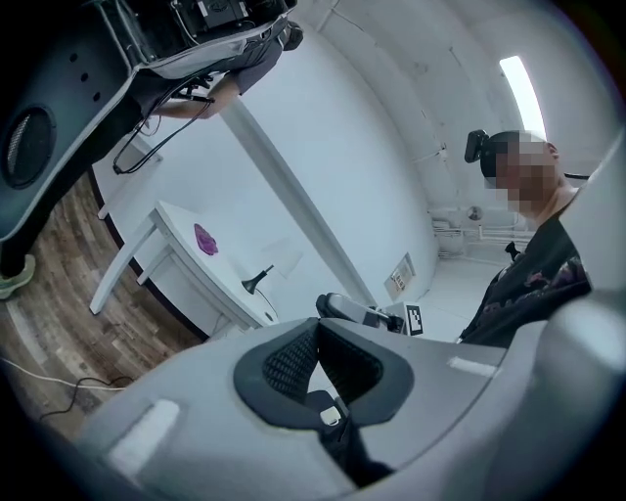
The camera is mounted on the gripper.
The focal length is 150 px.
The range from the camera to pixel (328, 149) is 112.1 cm.
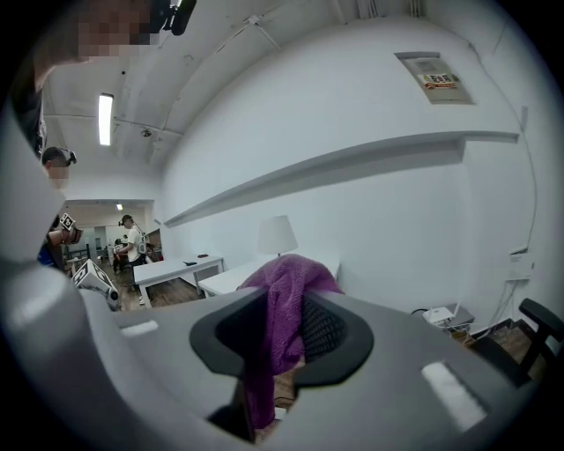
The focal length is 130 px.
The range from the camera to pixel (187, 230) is 204.4 cm.
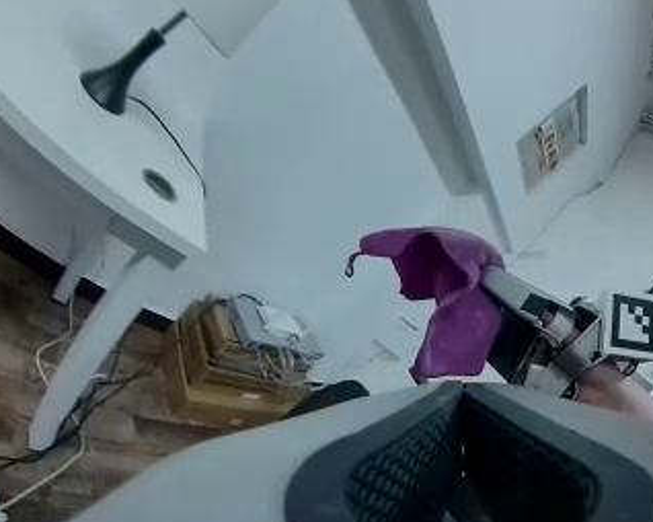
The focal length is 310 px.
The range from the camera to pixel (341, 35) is 80.6 cm.
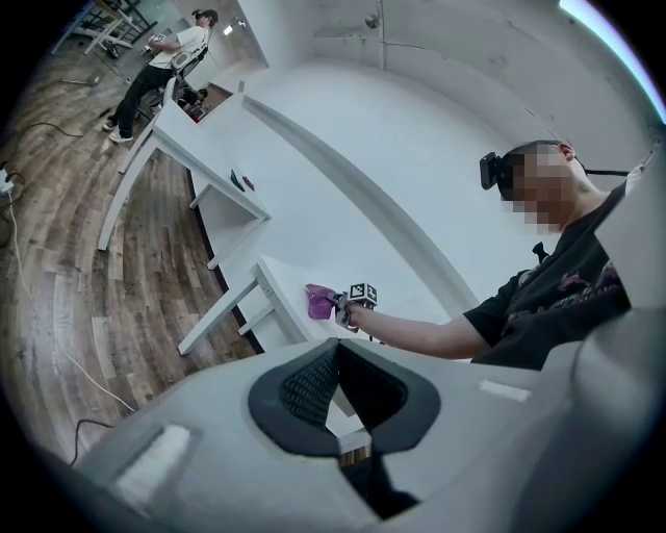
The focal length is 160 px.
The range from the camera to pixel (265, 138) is 140.2 cm.
